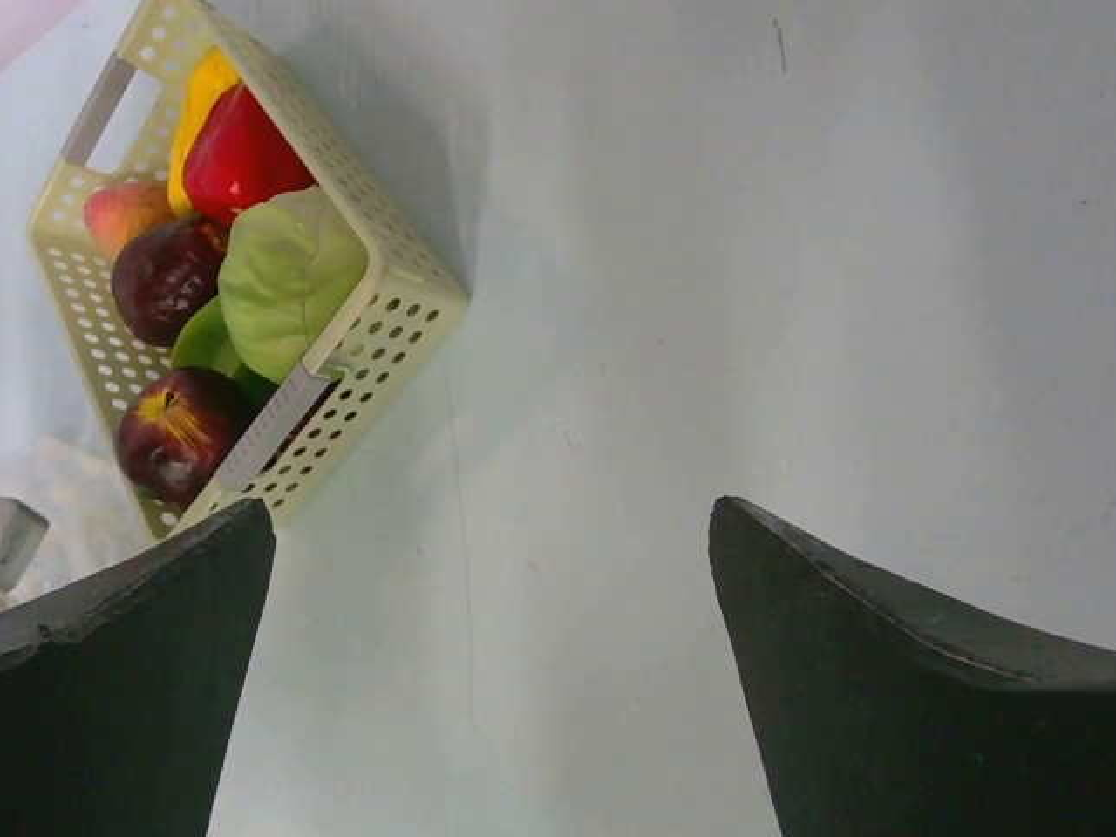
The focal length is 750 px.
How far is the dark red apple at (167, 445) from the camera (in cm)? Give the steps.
Real size ≈ 7.2 cm
Opposite edges: (137, 486), (220, 373)
Apparent size = √((220 - 137)² + (486 - 373)²) = 140 px
Depth = focal length · real size / apparent size = 750 · 7.2 / 140 = 38.6 cm
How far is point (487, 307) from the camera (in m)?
0.39
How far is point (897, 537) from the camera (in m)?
0.27
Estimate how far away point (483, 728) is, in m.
0.37
